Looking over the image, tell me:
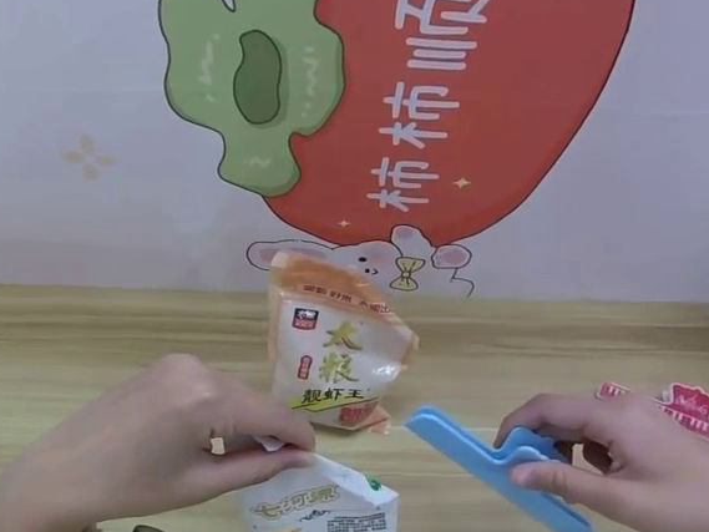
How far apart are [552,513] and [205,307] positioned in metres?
0.39

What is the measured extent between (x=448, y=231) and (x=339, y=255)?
0.370 feet

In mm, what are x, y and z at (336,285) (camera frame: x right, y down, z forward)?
(-14, 16, 425)

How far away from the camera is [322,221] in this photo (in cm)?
56.5

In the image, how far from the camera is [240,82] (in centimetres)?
44.6

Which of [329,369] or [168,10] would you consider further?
[329,369]

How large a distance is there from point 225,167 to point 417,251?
21.8 centimetres

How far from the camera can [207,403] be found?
232mm

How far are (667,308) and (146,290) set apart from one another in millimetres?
556

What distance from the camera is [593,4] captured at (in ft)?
1.39

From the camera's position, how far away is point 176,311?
1.922 ft

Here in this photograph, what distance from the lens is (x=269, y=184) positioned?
517 millimetres

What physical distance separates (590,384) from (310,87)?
0.40 metres

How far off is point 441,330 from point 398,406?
113 millimetres

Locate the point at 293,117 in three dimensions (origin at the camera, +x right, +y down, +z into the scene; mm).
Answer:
(-50, -133, 474)

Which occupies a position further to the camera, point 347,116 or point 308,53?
point 347,116

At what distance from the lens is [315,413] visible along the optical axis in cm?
47.4

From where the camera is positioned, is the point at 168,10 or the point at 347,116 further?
the point at 347,116

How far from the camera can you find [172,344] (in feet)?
1.83

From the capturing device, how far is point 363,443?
0.50 metres

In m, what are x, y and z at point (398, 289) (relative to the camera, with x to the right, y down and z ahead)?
(0.048, 0.029, 0.640)
